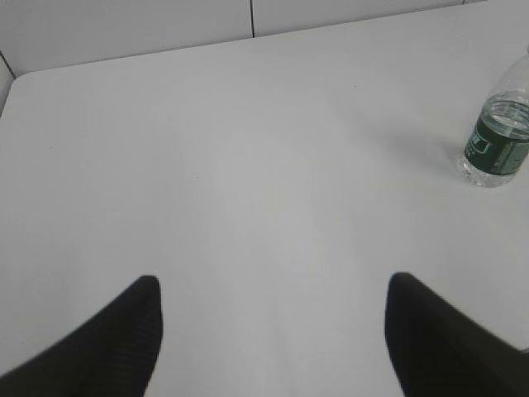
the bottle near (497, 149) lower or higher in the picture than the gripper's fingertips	Higher.
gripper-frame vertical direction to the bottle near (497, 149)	Down.
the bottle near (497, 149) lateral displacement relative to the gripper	Right by 0.22m.
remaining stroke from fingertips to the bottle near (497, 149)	0.29m.
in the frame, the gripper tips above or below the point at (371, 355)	Above.
